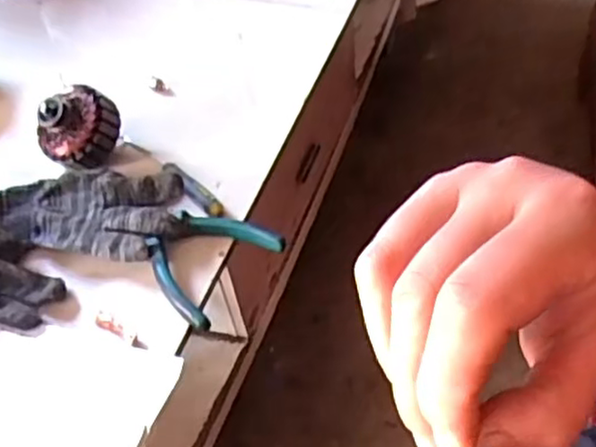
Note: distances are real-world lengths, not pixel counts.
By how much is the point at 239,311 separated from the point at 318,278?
7.00 inches

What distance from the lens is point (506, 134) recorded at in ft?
4.273

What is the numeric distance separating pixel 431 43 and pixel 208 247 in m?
1.031

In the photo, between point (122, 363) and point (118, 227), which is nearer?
point (122, 363)

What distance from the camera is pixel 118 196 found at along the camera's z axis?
0.612 metres

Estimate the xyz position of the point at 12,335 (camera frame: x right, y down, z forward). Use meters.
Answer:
(-0.223, 0.089, 0.548)

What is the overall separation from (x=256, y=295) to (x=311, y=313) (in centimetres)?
13.0

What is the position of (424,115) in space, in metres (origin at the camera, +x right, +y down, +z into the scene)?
(0.250, -0.210, 1.333)

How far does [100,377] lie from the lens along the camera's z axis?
518mm

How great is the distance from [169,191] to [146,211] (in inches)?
1.11

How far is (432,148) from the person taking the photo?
50.74 inches

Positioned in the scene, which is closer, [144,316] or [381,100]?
[144,316]

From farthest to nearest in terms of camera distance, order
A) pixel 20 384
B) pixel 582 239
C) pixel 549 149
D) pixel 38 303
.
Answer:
1. pixel 549 149
2. pixel 38 303
3. pixel 20 384
4. pixel 582 239

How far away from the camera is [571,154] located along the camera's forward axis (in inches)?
48.62

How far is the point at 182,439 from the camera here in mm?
844

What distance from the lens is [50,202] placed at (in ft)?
2.040

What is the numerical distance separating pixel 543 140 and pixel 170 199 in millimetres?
883

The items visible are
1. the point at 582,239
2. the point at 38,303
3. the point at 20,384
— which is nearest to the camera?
the point at 582,239

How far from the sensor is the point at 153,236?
58.6 cm

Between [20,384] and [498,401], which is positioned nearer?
[498,401]

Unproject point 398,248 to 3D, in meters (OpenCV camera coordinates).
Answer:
(0.029, 0.007, 0.196)

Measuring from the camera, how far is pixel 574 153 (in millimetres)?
1236
